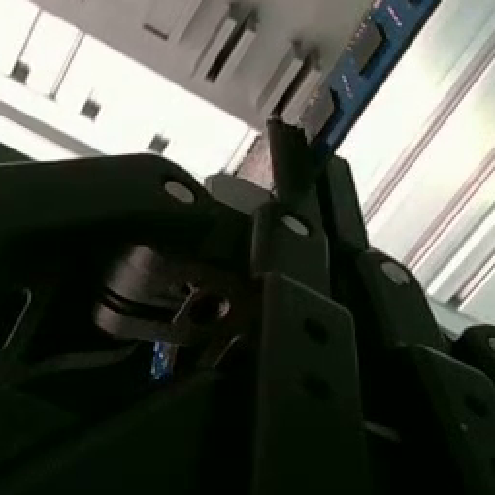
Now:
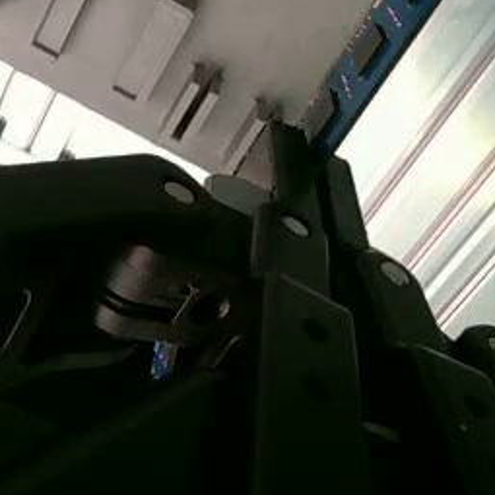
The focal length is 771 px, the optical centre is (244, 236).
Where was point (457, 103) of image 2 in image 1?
out of view
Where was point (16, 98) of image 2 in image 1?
[42, 39]
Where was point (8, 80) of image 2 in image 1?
[34, 20]
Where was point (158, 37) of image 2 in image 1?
out of view
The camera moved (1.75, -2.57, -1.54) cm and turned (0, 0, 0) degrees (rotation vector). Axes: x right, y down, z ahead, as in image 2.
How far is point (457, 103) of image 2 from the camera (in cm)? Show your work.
Same point in image 1: out of view, so can't triangulate
Depth ≈ 39.6 cm
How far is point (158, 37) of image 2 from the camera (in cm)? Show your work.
Same point in image 1: out of view, so can't triangulate
Depth ≈ 36.7 cm
